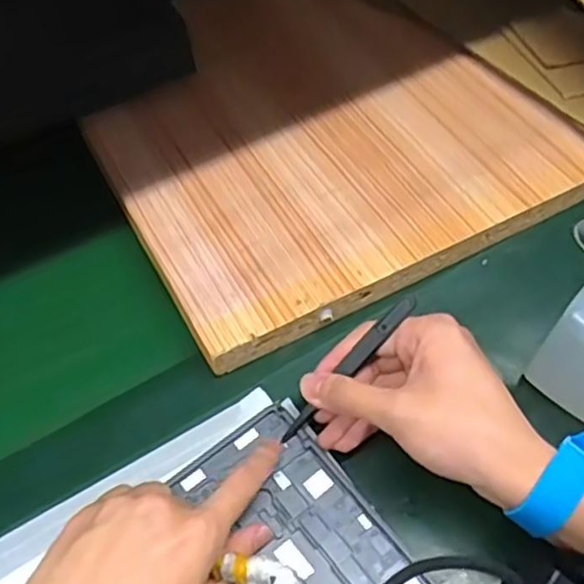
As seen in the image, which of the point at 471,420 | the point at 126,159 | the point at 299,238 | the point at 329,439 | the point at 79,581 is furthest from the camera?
the point at 126,159

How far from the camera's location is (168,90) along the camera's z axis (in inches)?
21.45

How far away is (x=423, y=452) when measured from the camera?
0.327m

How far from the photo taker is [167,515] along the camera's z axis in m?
0.302

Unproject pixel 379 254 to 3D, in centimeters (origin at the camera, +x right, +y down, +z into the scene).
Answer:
(5.8, -2.5, 44.3)

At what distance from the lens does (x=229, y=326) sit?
0.412m

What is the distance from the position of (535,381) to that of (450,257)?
0.333ft

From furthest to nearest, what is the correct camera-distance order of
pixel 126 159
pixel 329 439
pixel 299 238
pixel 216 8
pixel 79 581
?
pixel 216 8 > pixel 126 159 > pixel 299 238 > pixel 329 439 > pixel 79 581

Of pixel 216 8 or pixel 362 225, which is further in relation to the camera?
pixel 216 8

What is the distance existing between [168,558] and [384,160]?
32.1 cm

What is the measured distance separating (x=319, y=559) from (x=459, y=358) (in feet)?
0.420

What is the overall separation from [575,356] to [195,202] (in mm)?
267

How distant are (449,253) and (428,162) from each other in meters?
0.079

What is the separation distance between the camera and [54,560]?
288 mm

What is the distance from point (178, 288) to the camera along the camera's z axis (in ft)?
1.410

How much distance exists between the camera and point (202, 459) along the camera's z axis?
1.247ft

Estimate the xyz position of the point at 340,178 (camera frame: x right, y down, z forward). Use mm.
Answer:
(36, -82, 486)

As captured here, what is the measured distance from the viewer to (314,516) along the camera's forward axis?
14.27 inches

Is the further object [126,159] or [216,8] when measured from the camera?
[216,8]

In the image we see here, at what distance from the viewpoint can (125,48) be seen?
1.809ft

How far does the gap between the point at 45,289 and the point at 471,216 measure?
303mm

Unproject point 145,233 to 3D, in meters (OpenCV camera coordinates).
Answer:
(-0.099, -0.039, 0.457)
